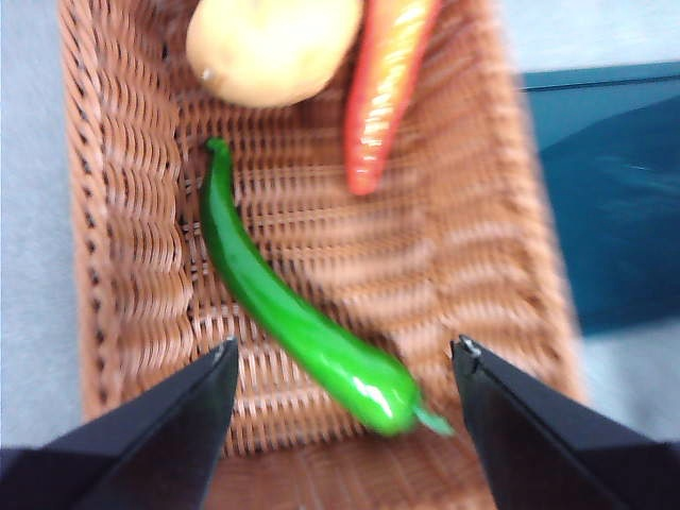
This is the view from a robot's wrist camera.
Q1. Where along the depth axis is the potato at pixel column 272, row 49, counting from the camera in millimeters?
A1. about 226 mm

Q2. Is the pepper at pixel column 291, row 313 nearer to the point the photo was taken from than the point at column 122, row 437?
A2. no

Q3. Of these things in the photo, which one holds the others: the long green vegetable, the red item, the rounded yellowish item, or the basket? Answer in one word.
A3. Basket

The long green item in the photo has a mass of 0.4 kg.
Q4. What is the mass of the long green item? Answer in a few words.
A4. 0.4 kg

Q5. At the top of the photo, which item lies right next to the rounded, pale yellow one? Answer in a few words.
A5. The long red item

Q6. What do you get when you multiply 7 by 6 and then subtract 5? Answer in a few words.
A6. 37

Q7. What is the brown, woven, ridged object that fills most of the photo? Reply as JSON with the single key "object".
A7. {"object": "basket"}

